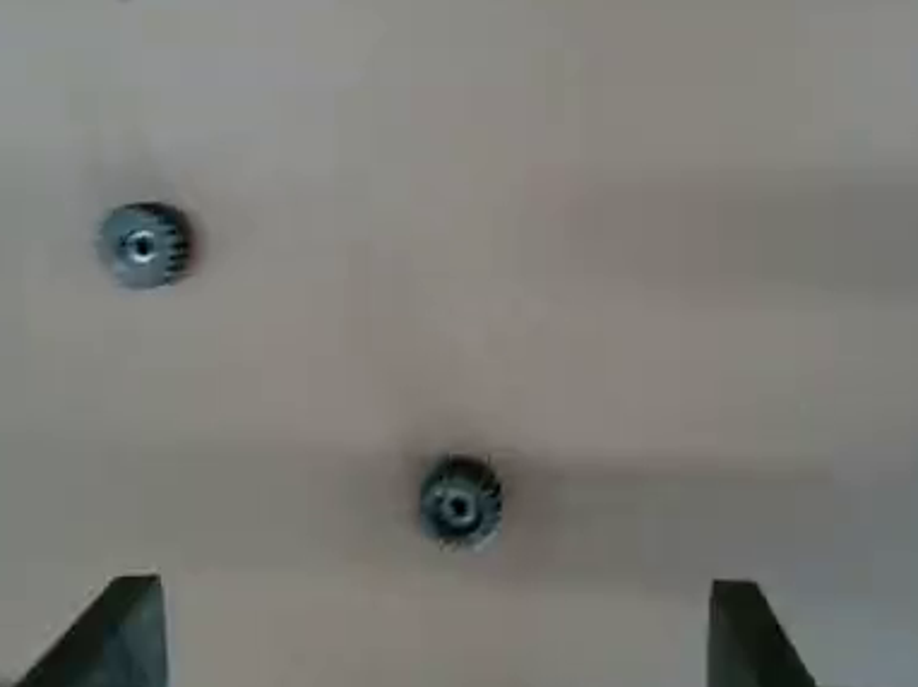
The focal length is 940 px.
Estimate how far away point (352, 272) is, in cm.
23.9
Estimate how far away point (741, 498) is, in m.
0.241
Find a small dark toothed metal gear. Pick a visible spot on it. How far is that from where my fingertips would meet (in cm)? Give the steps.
Where the fingertips would meet: pixel (442, 594), depth ≈ 15.6 cm
Small dark toothed metal gear: pixel (457, 493), depth ≈ 23.8 cm
Ahead = object depth - fingertip depth = 23.8 - 15.6 = 8.2 cm
Right of the fingertips ≈ 0.0 cm
Down from the fingertips ≈ 0.1 cm
Total distance = √(ahead² + right² + down²) = √(8.2² + 0.0² + 0.1²) = 8.2 cm
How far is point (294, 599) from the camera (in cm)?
25.6
